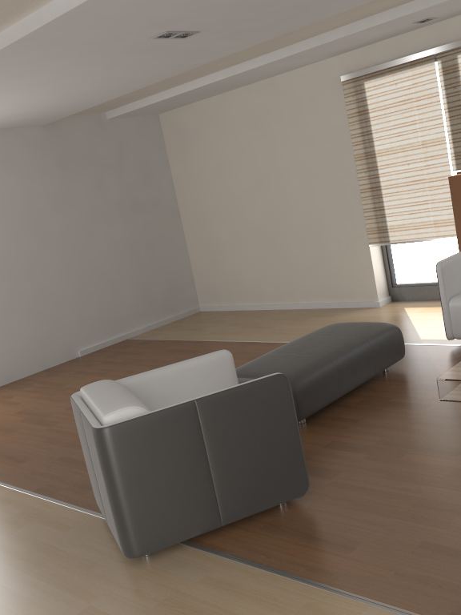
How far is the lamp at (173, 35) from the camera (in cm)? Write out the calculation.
Opposite edges: (154, 37), (198, 32)
Physical size ≈ 28.6 cm
Apparent size = √((198 − 154)² + (37 − 32)²) = 44 px
Focal length ≈ 710 px
Distance from the camera = focal length × physical size ÷ apparent size = 710 × 28.6 ÷ 44 = 461.5 cm
